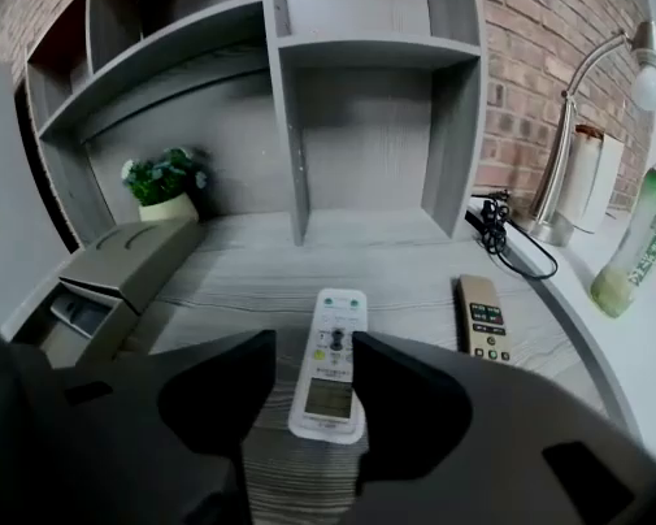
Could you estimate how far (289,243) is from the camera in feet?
1.013

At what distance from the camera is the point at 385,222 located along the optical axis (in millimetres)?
349

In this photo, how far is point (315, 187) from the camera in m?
0.372

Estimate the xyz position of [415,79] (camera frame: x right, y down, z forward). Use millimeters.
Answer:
(160, -306, 242)

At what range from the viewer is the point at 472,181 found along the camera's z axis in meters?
0.236

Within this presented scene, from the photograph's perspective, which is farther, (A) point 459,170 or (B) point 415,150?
(B) point 415,150

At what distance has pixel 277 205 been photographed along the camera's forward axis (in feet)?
1.296

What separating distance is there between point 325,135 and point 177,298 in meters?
0.353

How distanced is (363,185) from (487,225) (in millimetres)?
237

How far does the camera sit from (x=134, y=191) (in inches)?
11.17

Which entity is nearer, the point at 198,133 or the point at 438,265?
the point at 438,265

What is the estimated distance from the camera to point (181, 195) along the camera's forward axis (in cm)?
32.5

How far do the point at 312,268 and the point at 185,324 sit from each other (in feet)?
0.559

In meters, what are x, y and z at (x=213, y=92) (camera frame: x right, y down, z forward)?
(-0.202, -0.304, 0.240)

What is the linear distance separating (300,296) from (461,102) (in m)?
0.345

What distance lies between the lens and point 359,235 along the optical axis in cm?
31.9

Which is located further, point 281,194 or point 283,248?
point 281,194

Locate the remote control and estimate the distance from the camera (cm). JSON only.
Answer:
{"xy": [331, 381], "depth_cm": 13.5}
